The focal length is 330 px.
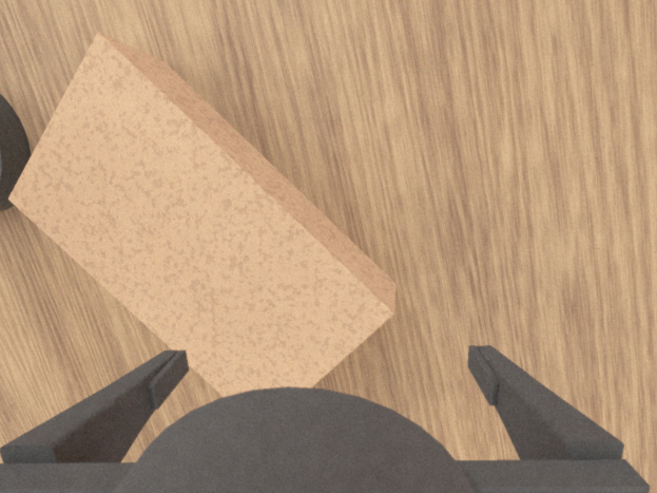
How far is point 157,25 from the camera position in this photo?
0.191m

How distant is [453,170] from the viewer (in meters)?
0.172

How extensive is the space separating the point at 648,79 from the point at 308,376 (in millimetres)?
218

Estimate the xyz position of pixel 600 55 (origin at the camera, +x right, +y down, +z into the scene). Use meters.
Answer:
(0.130, -0.090, 0.146)

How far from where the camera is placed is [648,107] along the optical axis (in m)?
0.146

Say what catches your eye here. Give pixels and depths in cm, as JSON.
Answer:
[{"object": "box", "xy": [197, 228], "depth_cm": 16.4}]

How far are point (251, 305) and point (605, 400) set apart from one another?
21.0 centimetres

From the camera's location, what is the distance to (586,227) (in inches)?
6.42

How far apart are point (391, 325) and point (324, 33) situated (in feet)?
0.555

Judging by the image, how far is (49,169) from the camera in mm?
175

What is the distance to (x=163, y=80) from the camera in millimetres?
167

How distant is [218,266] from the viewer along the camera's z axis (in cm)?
16.6

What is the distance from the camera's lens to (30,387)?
282 mm

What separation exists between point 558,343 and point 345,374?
129 mm

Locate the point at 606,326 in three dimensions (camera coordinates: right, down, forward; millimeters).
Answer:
(156, 45, 171)
